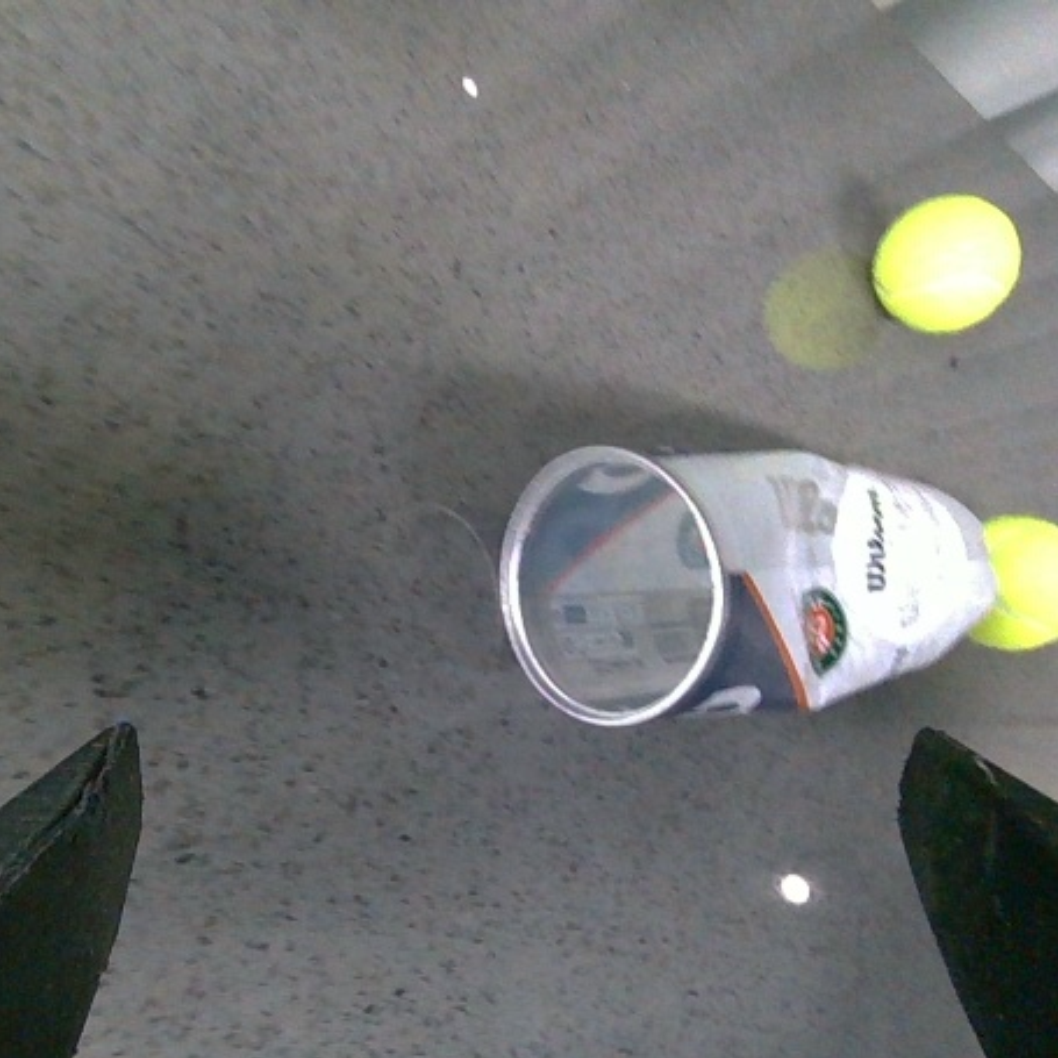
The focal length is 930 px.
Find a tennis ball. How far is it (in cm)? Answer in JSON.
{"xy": [947, 266], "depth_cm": 45.8}
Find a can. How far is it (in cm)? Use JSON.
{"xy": [787, 580], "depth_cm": 25.5}
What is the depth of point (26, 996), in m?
0.077
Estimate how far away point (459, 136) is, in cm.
31.4
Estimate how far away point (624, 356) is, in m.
0.352
